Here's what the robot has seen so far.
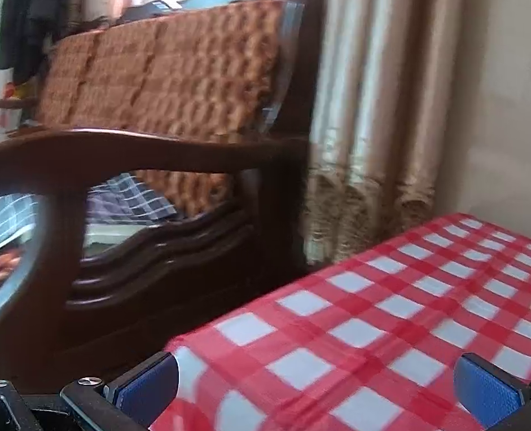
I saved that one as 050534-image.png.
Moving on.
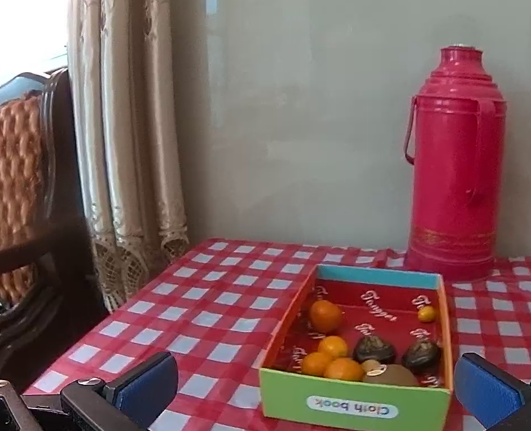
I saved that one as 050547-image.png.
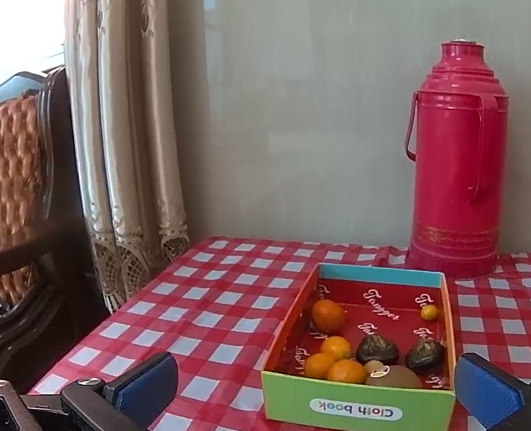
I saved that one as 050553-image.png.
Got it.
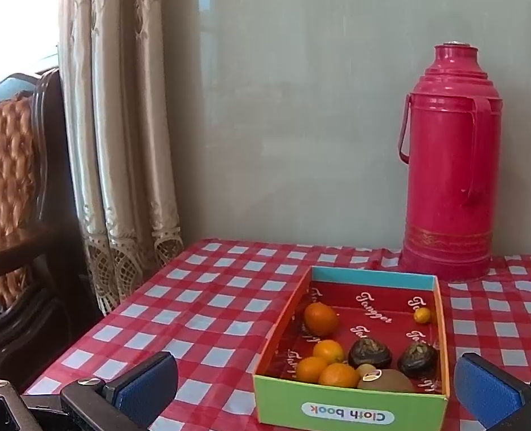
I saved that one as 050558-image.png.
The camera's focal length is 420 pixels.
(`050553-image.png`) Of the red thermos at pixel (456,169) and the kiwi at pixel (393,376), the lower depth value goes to the kiwi.
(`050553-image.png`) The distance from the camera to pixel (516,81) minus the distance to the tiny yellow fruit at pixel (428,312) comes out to 13.1 cm.
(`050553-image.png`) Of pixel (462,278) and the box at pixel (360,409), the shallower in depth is the box at pixel (360,409).
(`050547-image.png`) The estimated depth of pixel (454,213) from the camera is 57.4 cm.
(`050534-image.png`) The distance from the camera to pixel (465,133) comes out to 65.1 cm.
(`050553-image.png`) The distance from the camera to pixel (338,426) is 32.4 cm.
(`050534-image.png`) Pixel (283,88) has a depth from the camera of 74.4 cm.
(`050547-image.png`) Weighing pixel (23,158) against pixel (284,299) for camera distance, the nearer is pixel (284,299).
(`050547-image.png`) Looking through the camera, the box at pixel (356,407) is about 31.7 cm away.
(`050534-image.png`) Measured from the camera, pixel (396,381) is 24.8 cm away.
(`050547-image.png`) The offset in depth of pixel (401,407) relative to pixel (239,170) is -54.2 cm.
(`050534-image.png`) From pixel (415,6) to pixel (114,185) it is 73.8 cm.
